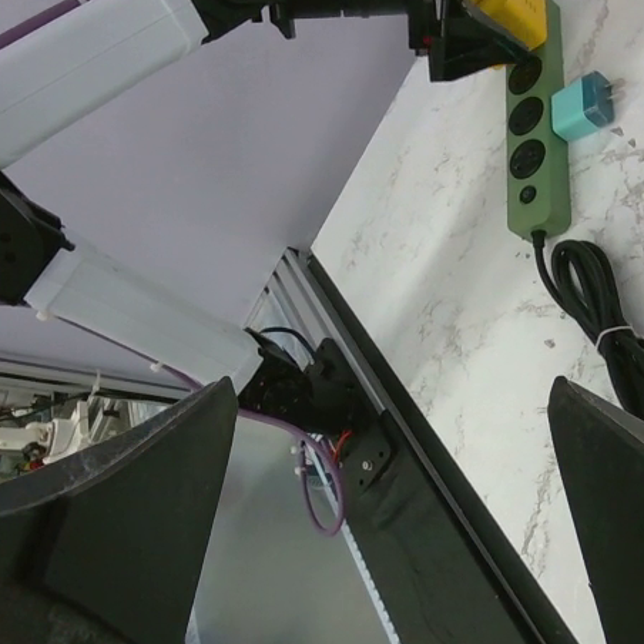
Measured at the fingertips, my distance to the green power strip seen at column 537, row 154 is 38.8 centimetres.
